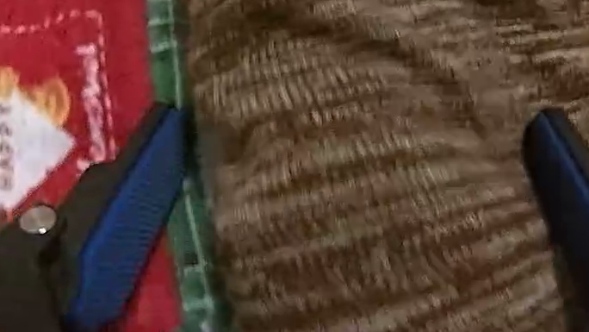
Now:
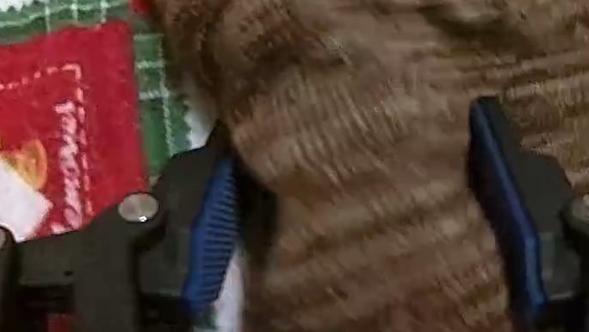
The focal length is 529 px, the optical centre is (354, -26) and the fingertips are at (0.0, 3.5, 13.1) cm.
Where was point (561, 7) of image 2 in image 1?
out of view
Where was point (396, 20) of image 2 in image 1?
out of view
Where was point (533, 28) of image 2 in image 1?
[546, 0]
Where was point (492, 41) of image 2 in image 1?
[510, 9]
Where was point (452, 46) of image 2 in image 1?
[471, 10]
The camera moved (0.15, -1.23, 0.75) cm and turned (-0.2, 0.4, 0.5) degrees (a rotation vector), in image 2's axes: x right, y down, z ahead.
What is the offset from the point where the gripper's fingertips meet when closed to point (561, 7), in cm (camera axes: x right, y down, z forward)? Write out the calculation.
Match in image 1: out of view, so can't triangulate
Estimated depth ≈ 13.6 cm
Right of the camera ≈ 5.6 cm
Down from the camera ≈ 0.9 cm
From the fingertips = (right, down, depth) − fingertips = (5.6, 0.9, 13.6) − (0.0, 3.5, 13.1) = (5.6, -2.6, 0.5) cm
Between the fingers? no
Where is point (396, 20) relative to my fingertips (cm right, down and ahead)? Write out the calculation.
Match in image 1: out of view, so can't triangulate
Estimated depth ≈ 11.3 cm
Right of the camera = (x − centre x) × depth ÷ focal length = (396 − 354) × 11.3 ÷ 529 = 0.9 cm
Down from the camera = (y − centre y) × depth ÷ focal length = (20 − (-26)) × 11.3 ÷ 529 = 1.0 cm
From the fingertips = (right, down, depth) − fingertips = (0.9, 1.0, 11.3) − (0.0, 3.5, 13.1) = (0.9, -2.5, -1.8) cm
Between the fingers? no
